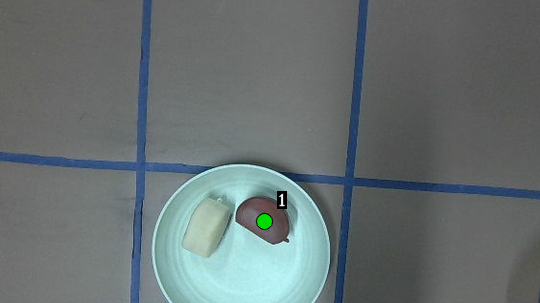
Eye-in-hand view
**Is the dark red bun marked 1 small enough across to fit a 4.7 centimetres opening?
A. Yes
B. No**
B

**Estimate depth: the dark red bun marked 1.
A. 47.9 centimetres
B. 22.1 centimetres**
A

